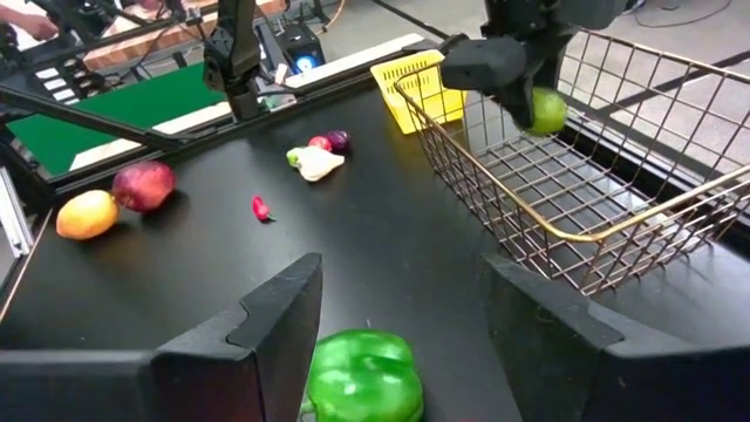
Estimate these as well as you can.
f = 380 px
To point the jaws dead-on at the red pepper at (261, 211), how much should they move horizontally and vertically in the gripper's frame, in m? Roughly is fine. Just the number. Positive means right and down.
-0.15, +0.12

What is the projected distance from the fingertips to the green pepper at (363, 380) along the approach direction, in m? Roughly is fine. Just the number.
0.09

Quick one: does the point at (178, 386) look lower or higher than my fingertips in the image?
lower

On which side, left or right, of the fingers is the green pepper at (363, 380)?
left

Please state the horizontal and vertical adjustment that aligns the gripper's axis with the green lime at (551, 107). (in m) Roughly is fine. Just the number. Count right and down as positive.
+0.16, -0.02

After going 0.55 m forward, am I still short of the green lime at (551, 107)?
no

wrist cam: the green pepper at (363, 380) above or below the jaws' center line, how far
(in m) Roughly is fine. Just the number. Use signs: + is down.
+0.12

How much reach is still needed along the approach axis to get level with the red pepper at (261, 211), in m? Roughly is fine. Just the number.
0.35

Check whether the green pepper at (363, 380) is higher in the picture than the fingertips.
no

